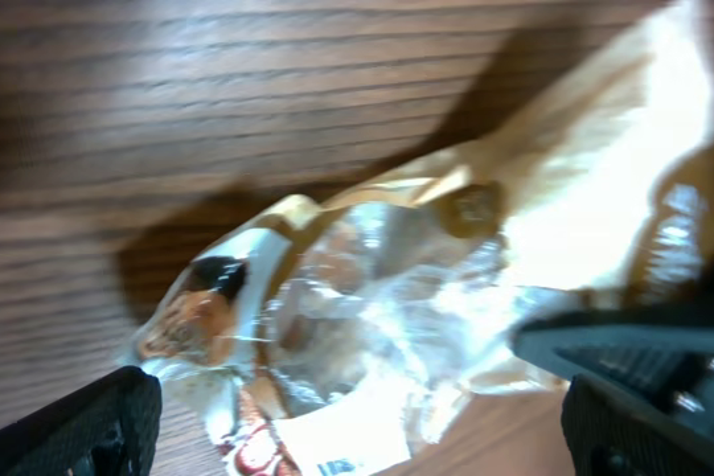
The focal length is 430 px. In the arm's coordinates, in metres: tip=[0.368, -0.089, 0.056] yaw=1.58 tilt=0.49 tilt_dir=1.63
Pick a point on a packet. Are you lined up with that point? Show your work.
Packet: pixel (324, 336)
Going straight down, the gripper lands at: (294, 306)
Gap right in the image ≈ 0.008 m
Gap up in the image ≈ -0.012 m
Image right, in the arm's axes = (cos(yaw), sin(yaw)) = (cos(1.58), sin(1.58)) = (-0.009, 1.000)
Image up, in the arm's axes = (-sin(yaw), cos(yaw)) = (-1.000, -0.009)
Move = gap right × image right + gap up × image up = 0.008 × (-0.009, 1.000) + (-0.012) × (-1.000, -0.009) = (0.012, 0.008) m
New position = tip + move = (0.368, -0.089) + (0.012, 0.008) = (0.380, -0.081) m
Distance to move = √(0.012² + 0.008²) = 0.014 m
Lined up (within 0.02 m)? 0.014 < 0.02, so yes
